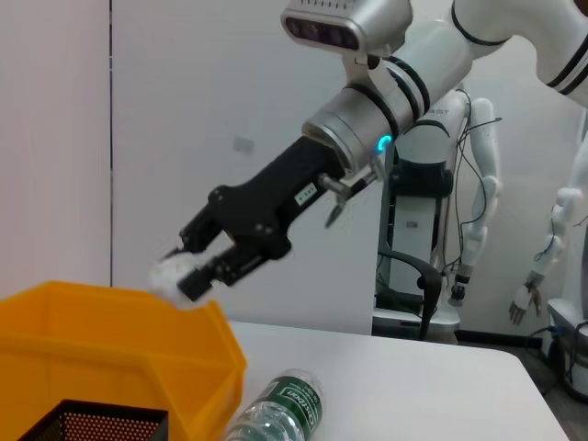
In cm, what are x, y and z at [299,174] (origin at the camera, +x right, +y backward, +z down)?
(0.8, -38.6, -3.4)

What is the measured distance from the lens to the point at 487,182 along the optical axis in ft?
7.369

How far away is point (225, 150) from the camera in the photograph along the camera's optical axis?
2.626 ft

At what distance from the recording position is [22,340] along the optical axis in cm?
42.9

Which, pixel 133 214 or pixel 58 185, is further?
pixel 133 214

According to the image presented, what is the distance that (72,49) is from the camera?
70.8 cm

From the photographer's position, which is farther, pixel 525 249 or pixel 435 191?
pixel 525 249

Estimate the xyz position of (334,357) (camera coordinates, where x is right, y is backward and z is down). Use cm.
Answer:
(6.0, -71.2, 17.2)

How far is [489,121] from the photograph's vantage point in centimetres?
222.4

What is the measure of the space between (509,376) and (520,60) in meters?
2.291

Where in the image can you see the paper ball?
(170, 272)

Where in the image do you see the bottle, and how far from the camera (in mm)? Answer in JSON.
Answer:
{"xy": [277, 408], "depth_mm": 462}

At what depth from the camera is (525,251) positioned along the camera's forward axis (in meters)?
2.763

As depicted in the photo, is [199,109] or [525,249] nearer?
[199,109]

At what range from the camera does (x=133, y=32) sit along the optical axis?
2.588ft

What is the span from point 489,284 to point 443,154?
2.756 ft

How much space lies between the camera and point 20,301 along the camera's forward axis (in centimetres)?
52.7

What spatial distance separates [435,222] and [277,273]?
1.864m

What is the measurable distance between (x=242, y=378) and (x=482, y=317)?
2.570m
